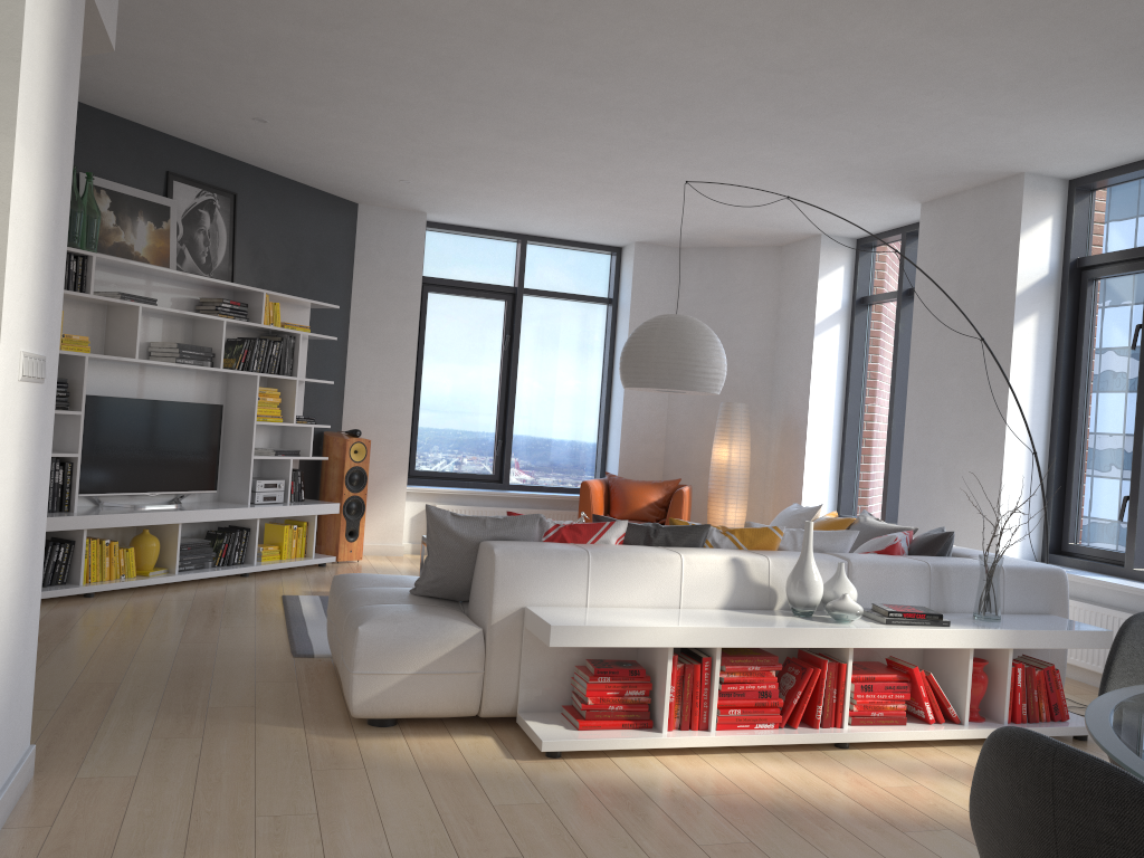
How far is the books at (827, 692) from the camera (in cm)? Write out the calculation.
Edges: (833, 659), (825, 728)
True size ≈ 28.8 cm
Size in the image = √((833 - 825)² + (728 - 659)²) = 69 px
Focal length ≈ 990 px
Distance = focal length · true size / size in the image = 990 · 28.8 / 69 = 413.2 cm
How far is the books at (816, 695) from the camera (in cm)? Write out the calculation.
Edges: (810, 652), (814, 728)
True size ≈ 31.5 cm
Size in the image = √((814 - 810)² + (728 - 652)²) = 76 px
Distance = focal length · true size / size in the image = 990 · 31.5 / 76 = 410.3 cm
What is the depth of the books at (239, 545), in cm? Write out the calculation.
Edges: (238, 526), (240, 564)
True size ≈ 27.5 cm
Size in the image = √((240 - 238)² + (564 - 526)²) = 38 px
Distance = focal length · true size / size in the image = 990 · 27.5 / 38 = 716.4 cm
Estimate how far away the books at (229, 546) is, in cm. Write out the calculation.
Edges: (229, 526), (229, 566)
True size ≈ 28.4 cm
Size in the image = 566 - 526 = 40 px
Distance = focal length · true size / size in the image = 990 · 28.4 / 40 = 702.9 cm
